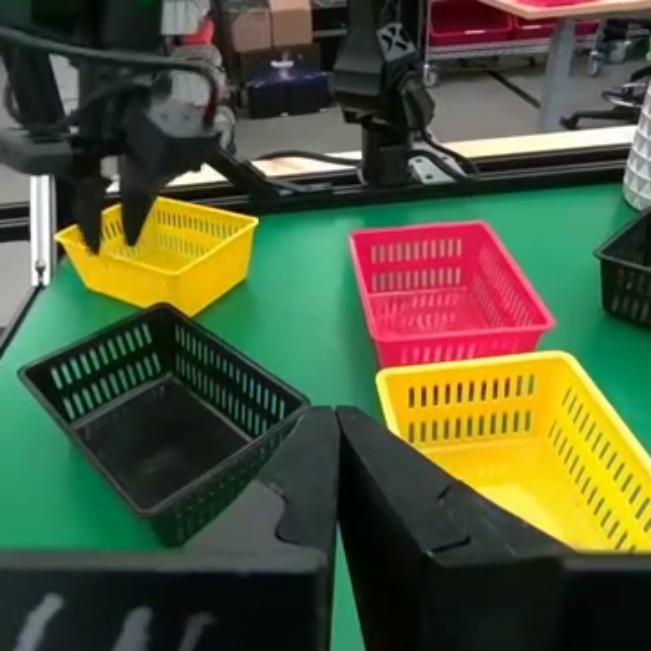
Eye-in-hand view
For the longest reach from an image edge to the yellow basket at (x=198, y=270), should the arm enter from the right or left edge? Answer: Right.
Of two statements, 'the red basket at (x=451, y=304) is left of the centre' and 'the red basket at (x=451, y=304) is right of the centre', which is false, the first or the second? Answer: The first.
